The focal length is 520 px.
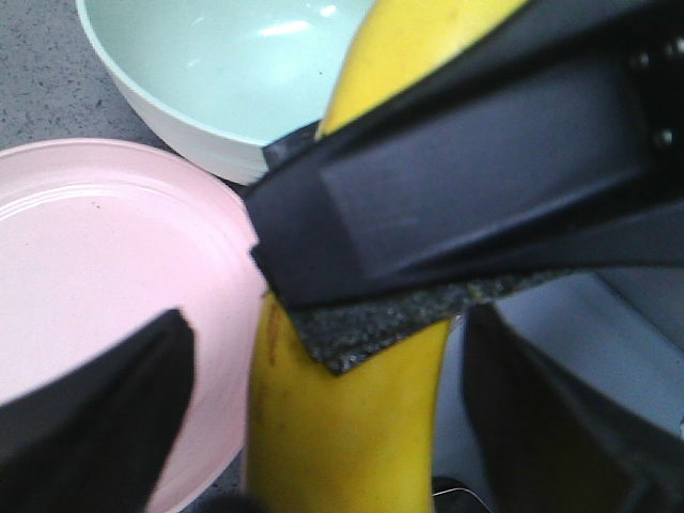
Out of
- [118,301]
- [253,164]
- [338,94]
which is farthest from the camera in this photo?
[118,301]

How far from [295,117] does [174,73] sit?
0.08 metres

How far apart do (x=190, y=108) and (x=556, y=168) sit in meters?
0.28

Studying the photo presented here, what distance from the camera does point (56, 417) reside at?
73 mm

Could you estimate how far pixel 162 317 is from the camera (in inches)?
4.34

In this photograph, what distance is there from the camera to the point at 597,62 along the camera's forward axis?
0.229 ft

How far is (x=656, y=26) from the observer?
6.7cm

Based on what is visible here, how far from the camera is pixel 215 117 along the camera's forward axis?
0.32 meters

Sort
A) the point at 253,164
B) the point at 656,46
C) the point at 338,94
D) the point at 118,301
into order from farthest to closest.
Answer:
the point at 118,301 > the point at 253,164 > the point at 338,94 > the point at 656,46

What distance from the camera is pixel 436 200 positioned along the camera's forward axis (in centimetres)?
7.6

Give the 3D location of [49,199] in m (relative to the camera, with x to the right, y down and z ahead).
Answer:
(-0.156, -0.018, 0.282)

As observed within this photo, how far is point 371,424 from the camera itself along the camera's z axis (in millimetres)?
100

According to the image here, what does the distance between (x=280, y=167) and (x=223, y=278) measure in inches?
8.05

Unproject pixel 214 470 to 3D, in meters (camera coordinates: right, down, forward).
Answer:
(-0.053, 0.099, 0.220)

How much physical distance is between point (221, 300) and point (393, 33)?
20.9cm

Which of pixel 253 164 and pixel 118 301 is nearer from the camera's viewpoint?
pixel 253 164

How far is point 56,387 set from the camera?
0.08 metres

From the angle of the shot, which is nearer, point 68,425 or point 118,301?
point 68,425

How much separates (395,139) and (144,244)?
0.777 ft

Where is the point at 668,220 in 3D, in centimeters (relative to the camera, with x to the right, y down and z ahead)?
(4.3, -0.2, 6.9)

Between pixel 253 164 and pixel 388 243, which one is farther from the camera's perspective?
pixel 253 164

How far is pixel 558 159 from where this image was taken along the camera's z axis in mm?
73

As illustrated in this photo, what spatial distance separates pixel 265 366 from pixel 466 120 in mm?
61
